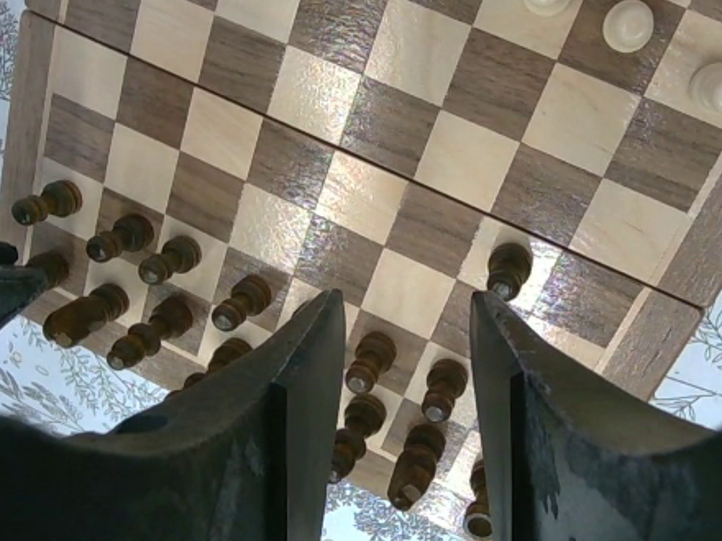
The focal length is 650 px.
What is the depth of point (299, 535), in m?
0.095
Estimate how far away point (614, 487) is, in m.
0.049
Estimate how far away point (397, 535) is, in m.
0.324
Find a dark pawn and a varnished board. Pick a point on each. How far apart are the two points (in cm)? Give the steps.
Dark pawn: at (59, 199), depth ≈ 27.0 cm
Varnished board: at (281, 207), depth ≈ 25.5 cm
Gap in the image plane ≈ 9.7 cm
Depth gap = 27.0 − 25.5 = 1.5 cm
Total distance = √(gap in the image plane² + depth gap²) = √(9.7² + 1.5²) = 9.8 cm
